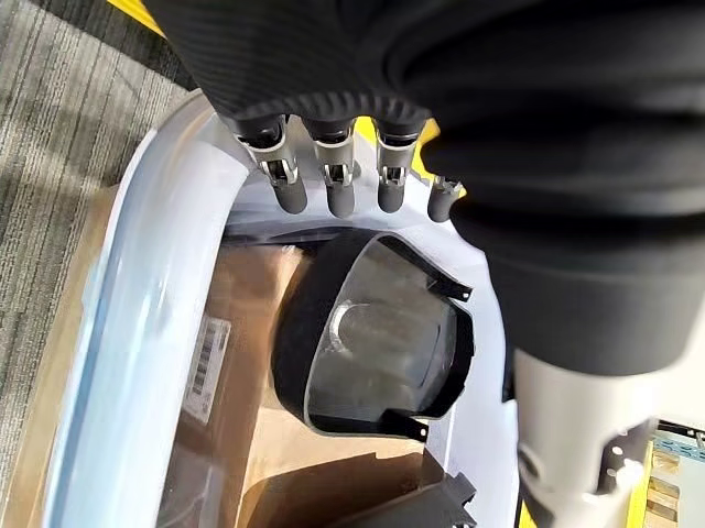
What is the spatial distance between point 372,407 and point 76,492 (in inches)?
9.85

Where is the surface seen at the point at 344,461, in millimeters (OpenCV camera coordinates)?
(-13, 147, 286)

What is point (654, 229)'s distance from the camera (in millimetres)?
48

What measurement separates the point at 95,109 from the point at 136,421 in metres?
0.773

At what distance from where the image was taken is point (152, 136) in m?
0.127

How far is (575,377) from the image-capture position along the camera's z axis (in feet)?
0.207

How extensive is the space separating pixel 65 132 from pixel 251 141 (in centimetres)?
73.2

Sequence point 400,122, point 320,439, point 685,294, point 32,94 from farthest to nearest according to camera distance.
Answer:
point 32,94
point 320,439
point 400,122
point 685,294

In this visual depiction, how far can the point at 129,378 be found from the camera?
111 mm

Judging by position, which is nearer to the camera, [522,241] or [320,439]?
[522,241]

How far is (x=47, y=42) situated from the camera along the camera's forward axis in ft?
1.901

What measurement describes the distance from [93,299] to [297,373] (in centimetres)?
11.5

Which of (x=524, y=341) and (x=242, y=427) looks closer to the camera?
(x=524, y=341)

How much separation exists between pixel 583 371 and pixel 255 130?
4.15 inches

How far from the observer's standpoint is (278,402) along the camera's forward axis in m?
0.233

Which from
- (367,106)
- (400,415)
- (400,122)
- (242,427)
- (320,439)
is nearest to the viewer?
(367,106)

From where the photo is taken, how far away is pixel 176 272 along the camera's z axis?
0.388 ft

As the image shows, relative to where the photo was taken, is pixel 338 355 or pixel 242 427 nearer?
pixel 242 427

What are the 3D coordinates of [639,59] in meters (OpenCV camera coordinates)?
(0.032, -0.025, 0.039)

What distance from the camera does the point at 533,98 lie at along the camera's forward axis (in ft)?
0.153

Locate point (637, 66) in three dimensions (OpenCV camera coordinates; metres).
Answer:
(0.032, -0.025, 0.039)

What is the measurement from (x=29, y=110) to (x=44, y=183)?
11.9 cm

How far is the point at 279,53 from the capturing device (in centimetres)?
6.3
